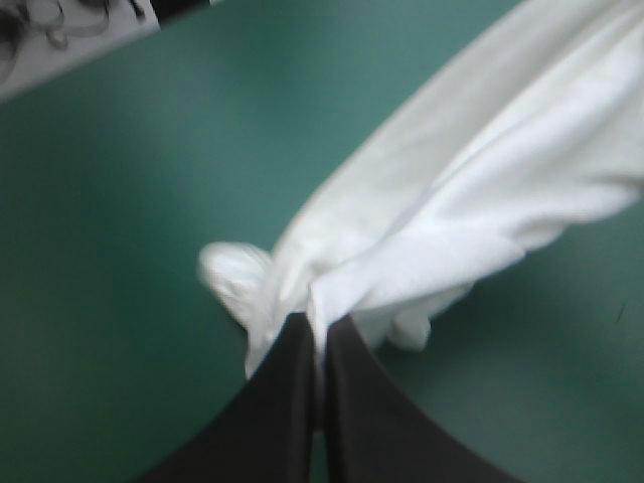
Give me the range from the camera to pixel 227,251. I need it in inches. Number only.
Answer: 18.2
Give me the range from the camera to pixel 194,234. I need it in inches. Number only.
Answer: 18.9
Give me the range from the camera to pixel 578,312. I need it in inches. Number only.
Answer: 16.8
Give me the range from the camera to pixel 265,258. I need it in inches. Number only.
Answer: 18.1
